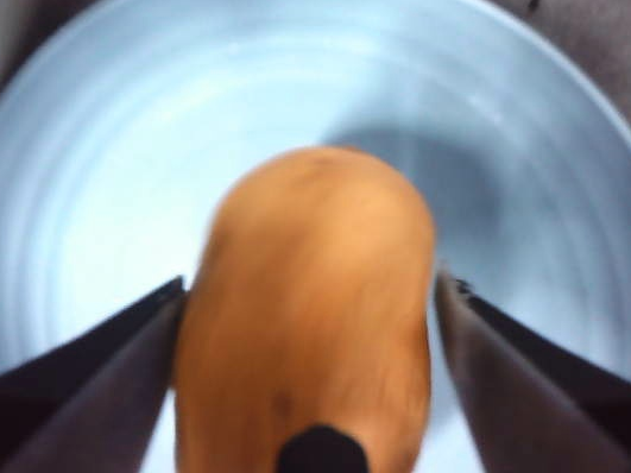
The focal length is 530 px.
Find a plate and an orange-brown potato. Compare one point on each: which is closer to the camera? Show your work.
Plate: pixel (221, 63), depth ≈ 15.2 cm
Orange-brown potato: pixel (302, 333), depth ≈ 9.6 cm
Depths: 9.6 < 15.2
Answer: orange-brown potato
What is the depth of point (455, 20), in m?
0.128
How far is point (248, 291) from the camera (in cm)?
10.1
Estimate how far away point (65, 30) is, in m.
0.142
